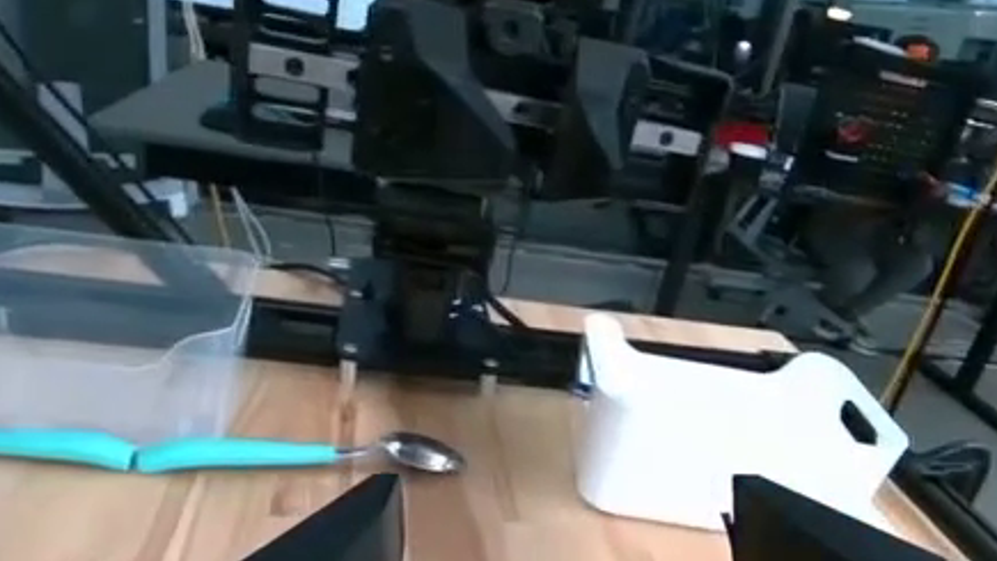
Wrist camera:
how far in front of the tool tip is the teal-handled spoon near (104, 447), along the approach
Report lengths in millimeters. 273 millimeters.
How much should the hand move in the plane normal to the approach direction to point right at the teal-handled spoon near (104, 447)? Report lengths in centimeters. 23 centimeters to the left and 13 centimeters down.
